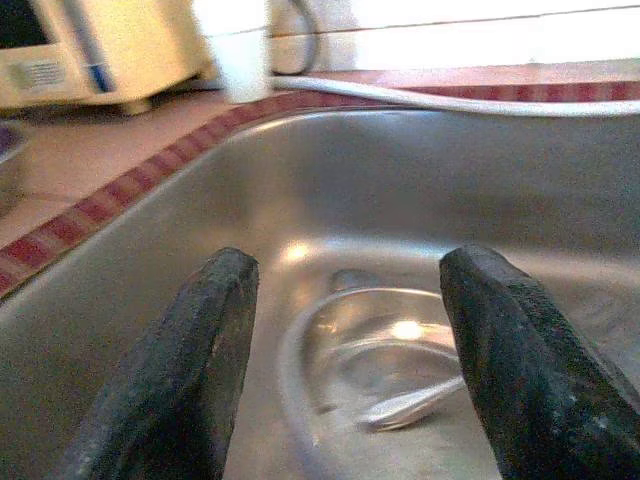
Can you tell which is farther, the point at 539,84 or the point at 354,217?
the point at 354,217

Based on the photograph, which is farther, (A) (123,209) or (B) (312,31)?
(B) (312,31)

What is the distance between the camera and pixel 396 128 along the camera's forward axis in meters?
0.313

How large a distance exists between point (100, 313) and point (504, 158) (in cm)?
28.4

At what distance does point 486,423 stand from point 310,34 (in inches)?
14.79

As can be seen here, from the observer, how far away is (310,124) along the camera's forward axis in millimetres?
336

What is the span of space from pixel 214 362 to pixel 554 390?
0.051 metres

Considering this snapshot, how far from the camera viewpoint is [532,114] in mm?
273

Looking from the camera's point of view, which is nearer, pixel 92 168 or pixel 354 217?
pixel 92 168

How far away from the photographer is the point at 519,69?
328 millimetres

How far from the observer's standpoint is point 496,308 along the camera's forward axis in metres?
0.072

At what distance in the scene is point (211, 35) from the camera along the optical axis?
308mm

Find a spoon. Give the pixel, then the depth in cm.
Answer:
(404, 405), 24.3 cm

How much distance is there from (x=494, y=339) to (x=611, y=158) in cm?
26.8

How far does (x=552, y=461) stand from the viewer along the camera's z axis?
57mm

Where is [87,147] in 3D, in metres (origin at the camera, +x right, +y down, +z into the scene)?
(-0.170, -0.064, 0.292)

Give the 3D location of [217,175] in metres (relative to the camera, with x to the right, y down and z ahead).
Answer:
(-0.077, -0.045, 0.303)

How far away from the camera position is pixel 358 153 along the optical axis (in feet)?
1.090
